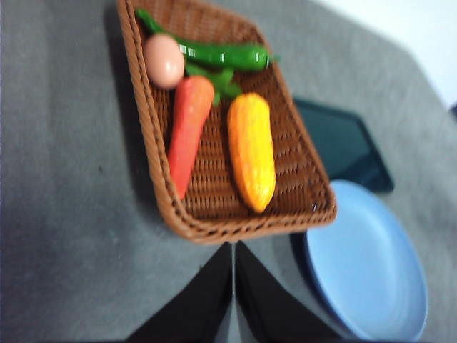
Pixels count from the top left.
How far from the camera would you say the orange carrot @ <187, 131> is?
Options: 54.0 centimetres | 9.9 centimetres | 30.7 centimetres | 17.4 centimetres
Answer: 30.7 centimetres
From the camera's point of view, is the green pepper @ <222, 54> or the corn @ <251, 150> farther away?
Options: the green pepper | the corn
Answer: the green pepper
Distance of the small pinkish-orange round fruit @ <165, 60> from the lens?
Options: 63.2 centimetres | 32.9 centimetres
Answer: 32.9 centimetres
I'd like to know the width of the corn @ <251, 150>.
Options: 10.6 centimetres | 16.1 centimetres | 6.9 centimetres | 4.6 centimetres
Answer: 4.6 centimetres
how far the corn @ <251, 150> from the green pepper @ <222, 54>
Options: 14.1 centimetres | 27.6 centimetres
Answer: 14.1 centimetres
